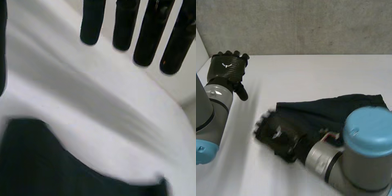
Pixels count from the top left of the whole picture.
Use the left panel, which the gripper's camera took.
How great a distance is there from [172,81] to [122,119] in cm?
46.5

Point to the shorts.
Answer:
[67, 191]

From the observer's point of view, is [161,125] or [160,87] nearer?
[161,125]

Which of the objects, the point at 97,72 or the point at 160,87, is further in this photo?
the point at 160,87

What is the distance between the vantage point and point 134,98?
52.9 cm

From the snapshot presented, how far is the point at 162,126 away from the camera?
57.2 centimetres

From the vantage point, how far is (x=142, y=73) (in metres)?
0.741

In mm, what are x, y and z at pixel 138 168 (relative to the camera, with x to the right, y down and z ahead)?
(67, 117, 360)

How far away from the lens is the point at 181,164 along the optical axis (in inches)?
20.37

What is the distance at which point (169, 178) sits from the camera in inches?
16.77

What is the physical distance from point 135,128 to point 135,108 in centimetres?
7.3

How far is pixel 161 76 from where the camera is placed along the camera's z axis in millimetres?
786

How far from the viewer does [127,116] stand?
0.443 meters

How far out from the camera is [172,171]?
0.456 meters

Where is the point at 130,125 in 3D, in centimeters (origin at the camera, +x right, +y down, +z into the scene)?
(6.4, 5.4, 43.1)

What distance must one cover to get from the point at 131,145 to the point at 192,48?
479 mm

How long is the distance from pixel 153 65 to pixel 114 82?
305 mm
